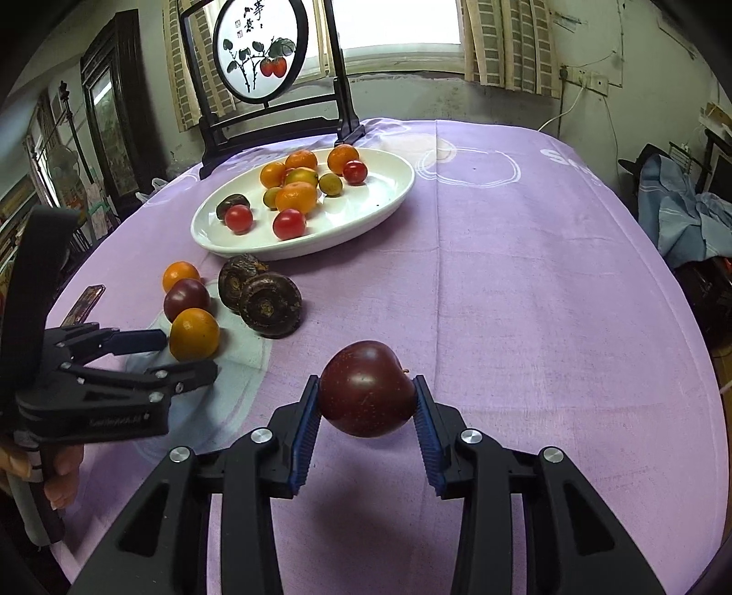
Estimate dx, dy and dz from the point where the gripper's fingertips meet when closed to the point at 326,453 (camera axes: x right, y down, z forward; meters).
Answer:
(-0.022, 0.036, 0.002)

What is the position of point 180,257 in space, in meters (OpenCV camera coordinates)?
(-0.227, -0.066, 0.282)

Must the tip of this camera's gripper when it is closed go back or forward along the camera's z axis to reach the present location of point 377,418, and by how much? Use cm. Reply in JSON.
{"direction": "back", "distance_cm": 3.2}

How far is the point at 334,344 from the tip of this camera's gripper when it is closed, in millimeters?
56

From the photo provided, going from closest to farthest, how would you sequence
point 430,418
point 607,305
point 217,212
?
point 430,418, point 607,305, point 217,212

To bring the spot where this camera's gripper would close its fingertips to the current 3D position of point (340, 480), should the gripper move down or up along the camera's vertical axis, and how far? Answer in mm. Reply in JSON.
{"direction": "down", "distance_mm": 46}

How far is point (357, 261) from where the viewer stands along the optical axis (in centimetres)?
23.1

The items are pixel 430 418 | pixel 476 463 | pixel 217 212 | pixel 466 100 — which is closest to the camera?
pixel 476 463

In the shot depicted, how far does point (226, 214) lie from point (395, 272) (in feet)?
0.638

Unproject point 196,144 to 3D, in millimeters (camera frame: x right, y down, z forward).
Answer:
(-945, -923, 1143)

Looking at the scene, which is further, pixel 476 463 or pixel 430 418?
pixel 430 418

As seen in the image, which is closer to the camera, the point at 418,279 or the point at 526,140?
the point at 418,279

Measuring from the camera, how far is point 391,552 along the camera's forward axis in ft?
0.306

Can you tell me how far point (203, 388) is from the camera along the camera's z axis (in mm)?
165

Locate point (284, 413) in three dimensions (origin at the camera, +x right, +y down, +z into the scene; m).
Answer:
(-0.028, 0.035, 0.089)

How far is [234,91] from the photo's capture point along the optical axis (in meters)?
0.437

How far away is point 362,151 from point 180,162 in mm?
1543

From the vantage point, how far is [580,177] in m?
0.300

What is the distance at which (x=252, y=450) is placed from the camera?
0.221 ft

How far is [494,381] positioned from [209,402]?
0.176 m

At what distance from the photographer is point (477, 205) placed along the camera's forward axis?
0.264 metres

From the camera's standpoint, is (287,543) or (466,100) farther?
(466,100)

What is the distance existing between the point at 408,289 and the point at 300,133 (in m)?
0.475

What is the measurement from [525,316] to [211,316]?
0.216 m

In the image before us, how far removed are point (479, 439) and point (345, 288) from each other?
0.157m

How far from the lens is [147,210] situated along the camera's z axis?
0.427m

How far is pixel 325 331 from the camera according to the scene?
186 mm
